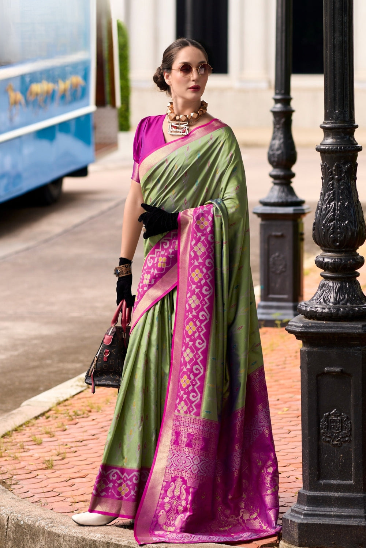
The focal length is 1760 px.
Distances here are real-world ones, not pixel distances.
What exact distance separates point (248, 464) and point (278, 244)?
7.55m

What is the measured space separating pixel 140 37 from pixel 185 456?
1681 inches

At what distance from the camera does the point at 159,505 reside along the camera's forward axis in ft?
21.7

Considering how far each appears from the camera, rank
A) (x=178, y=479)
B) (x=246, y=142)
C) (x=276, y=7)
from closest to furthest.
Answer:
(x=178, y=479) → (x=276, y=7) → (x=246, y=142)

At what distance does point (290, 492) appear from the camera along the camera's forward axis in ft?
25.1

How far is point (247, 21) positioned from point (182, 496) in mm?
41694

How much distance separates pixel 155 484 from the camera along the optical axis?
21.8 ft

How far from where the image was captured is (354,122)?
6.62m

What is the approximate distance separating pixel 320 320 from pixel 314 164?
27685mm

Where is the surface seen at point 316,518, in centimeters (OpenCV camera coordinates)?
(49, 91, 649)

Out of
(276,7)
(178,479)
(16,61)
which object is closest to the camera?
(178,479)

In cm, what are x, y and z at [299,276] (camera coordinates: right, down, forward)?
(96, 2, 1451)

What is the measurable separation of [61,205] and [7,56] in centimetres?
560

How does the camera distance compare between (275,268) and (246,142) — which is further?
(246,142)

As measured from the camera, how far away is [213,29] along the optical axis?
4858 cm

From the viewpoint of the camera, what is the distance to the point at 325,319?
643 centimetres

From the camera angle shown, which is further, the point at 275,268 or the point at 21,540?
the point at 275,268

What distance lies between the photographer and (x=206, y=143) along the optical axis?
6643mm

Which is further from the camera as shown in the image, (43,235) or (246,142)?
(246,142)

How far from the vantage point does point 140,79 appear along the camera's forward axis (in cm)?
4916

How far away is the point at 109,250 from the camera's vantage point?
21.1m

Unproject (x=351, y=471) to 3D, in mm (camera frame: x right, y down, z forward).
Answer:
(625, 735, 6519)

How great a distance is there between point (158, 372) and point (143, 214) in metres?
0.62
